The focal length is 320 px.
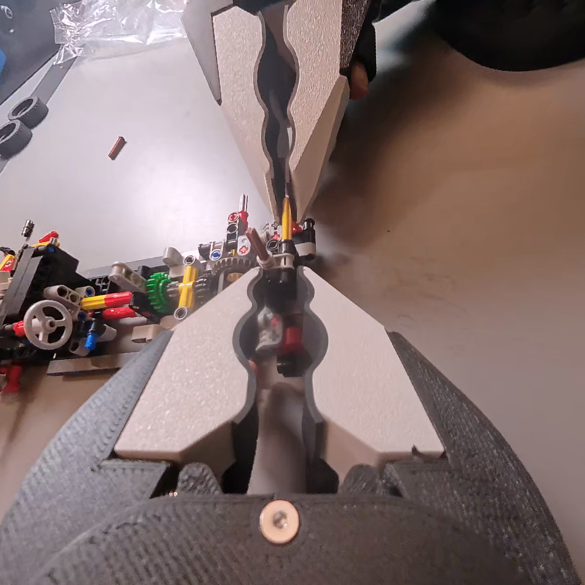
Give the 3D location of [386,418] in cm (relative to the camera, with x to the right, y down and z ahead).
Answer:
(2.0, 2.8, 7.1)

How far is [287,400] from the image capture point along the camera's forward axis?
0.155m

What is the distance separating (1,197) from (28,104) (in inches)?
5.81

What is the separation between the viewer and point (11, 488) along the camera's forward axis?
0.168 meters

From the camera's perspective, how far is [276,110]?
0.180 metres

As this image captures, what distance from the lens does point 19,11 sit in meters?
0.422

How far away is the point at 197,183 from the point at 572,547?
275 mm

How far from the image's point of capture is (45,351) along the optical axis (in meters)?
0.188

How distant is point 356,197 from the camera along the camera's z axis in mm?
202

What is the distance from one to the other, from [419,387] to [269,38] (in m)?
0.166

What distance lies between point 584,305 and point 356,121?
0.579 feet

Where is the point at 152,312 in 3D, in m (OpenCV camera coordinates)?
(-0.076, 0.011, 0.171)

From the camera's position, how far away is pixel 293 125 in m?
0.149

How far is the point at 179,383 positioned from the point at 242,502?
0.113 feet

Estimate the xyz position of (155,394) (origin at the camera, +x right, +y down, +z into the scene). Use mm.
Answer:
(-32, 24, 74)

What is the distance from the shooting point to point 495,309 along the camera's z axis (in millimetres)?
151

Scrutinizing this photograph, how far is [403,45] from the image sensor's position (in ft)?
0.852

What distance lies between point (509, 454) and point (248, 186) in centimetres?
21.3
